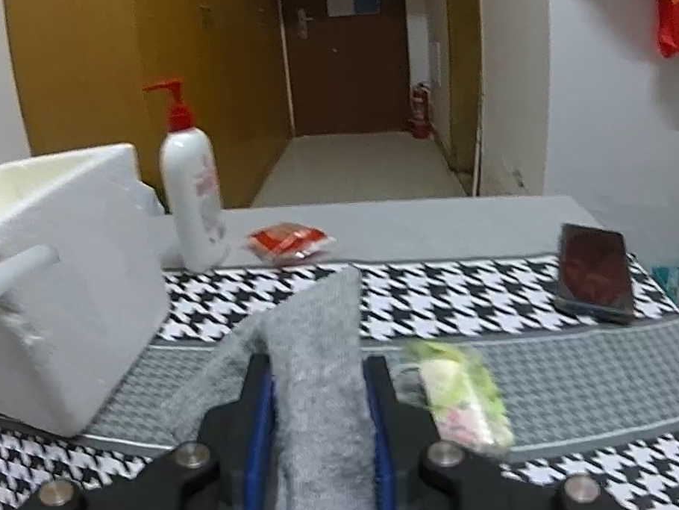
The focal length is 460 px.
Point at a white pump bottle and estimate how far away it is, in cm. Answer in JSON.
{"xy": [191, 198], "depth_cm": 43.4}
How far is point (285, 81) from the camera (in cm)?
374.6
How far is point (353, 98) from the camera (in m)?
3.787
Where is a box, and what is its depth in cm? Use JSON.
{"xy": [33, 287], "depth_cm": 23.8}
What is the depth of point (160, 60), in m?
1.489
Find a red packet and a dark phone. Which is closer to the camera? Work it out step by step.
Red packet: at (290, 240), depth ≈ 46.5 cm
Dark phone: at (596, 270), depth ≈ 37.7 cm
Comparison: 37.7 < 46.5
Answer: dark phone
